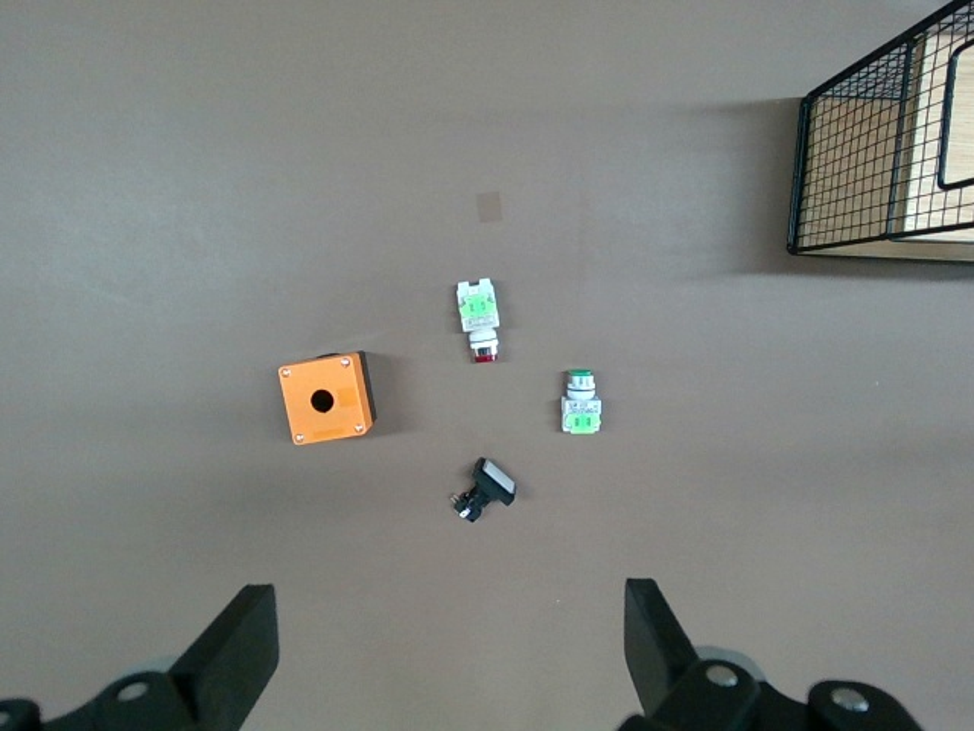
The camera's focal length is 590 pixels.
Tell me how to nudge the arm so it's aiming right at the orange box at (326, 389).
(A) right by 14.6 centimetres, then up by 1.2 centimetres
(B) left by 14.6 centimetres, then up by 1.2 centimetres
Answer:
B
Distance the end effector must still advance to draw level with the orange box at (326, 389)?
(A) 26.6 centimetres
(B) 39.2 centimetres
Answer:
B
